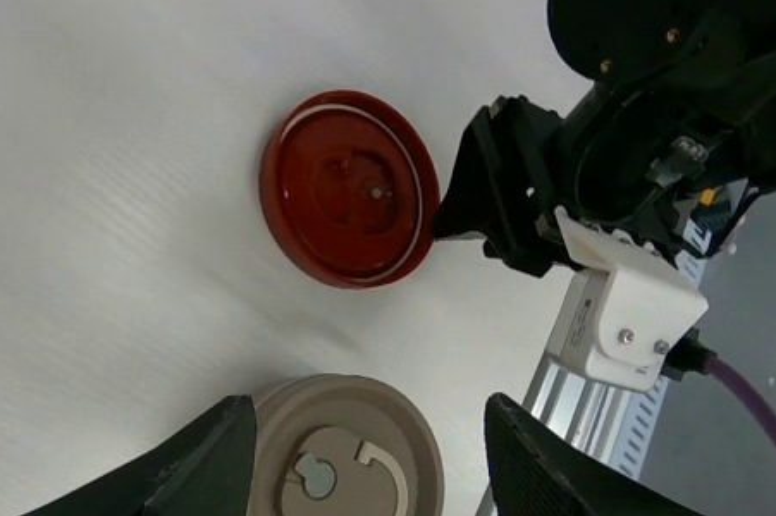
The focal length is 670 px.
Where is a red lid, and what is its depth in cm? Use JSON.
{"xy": [348, 186], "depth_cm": 40.5}
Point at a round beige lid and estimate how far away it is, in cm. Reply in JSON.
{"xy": [344, 506], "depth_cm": 32.0}
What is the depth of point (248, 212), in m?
0.373
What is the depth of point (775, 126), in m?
0.477
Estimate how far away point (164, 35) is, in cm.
35.4
